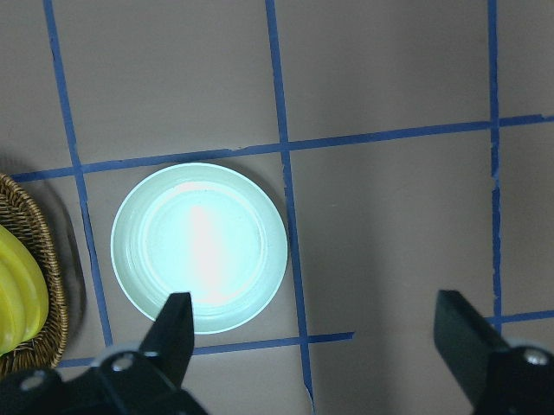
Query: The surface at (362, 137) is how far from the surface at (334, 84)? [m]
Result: 0.067 m.
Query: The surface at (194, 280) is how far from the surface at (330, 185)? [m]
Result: 0.195 m.
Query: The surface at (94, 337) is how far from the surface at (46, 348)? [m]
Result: 0.052 m.
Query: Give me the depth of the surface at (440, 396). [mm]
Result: 513 mm.
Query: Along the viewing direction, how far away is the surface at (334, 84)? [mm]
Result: 449 mm.
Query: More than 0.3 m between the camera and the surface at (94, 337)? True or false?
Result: True.
